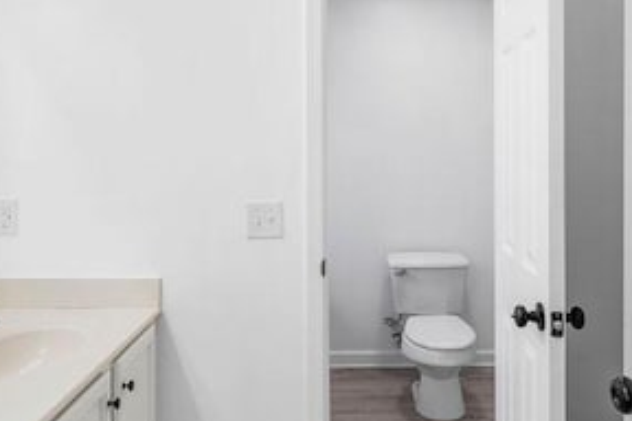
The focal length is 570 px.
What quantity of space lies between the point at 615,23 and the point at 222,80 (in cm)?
133

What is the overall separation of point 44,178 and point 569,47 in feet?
6.00

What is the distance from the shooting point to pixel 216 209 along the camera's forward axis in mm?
1961

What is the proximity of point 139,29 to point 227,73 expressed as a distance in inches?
13.0

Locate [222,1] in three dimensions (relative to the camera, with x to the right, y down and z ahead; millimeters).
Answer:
(-312, -712, 1903)

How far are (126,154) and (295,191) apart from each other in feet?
1.94

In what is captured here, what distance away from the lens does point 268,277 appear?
1963 mm

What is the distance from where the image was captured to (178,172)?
77.1 inches

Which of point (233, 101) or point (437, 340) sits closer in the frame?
point (233, 101)

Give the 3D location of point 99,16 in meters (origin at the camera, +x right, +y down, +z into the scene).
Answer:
(-0.73, -0.66, 1.93)

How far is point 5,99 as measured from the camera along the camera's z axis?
197 centimetres

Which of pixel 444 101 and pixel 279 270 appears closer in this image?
pixel 279 270

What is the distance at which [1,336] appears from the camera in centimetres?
171

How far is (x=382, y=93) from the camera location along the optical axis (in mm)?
3494

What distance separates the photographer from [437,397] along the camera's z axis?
2829 mm

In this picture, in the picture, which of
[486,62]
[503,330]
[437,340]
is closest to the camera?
[503,330]

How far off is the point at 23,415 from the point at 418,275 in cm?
245

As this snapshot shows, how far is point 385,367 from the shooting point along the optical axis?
11.7ft

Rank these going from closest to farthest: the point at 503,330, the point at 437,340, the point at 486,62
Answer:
the point at 503,330
the point at 437,340
the point at 486,62

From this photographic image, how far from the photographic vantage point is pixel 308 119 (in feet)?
6.22

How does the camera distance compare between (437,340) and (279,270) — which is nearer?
(279,270)

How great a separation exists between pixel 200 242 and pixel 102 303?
0.39 m

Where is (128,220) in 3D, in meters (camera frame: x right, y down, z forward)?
(-0.64, 0.03, 1.97)
